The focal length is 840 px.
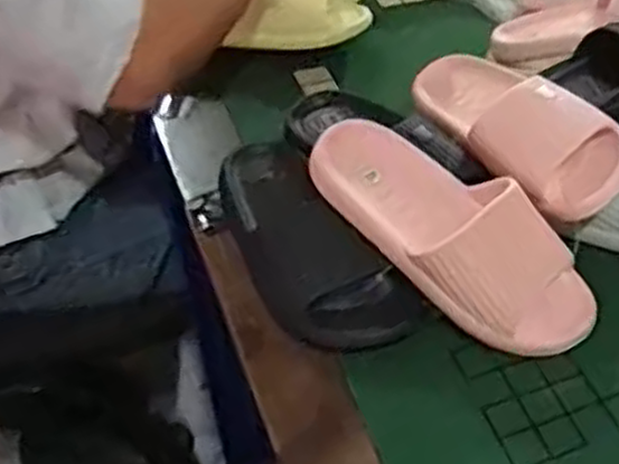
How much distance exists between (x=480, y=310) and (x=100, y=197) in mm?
496

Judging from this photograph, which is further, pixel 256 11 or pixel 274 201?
pixel 256 11

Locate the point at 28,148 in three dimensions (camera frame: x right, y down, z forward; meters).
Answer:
(-0.270, -0.083, 0.895)

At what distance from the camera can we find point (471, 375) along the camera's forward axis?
624 millimetres

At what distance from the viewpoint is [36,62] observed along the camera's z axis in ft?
2.441

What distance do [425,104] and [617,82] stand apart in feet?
0.588

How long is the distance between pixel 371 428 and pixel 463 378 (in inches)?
3.15

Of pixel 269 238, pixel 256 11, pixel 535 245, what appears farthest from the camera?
pixel 256 11

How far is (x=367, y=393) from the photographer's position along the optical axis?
2.037ft

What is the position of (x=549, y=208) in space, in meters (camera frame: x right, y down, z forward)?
(0.193, -0.019, 0.660)

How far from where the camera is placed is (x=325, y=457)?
1.931 ft

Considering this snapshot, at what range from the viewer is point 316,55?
94.0cm

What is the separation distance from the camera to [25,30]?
71.0 centimetres

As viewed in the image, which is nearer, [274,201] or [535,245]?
[535,245]

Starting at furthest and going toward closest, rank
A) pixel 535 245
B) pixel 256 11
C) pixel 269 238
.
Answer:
pixel 256 11
pixel 269 238
pixel 535 245

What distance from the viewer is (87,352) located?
3.451ft

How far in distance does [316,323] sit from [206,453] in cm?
69.8

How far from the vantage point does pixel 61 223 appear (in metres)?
0.939

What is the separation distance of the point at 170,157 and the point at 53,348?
312 millimetres

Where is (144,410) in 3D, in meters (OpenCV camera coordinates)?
(-0.238, 0.267, 1.319)

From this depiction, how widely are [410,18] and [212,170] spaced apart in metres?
0.345

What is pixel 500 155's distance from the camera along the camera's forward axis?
2.265 ft

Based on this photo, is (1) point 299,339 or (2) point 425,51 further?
(2) point 425,51
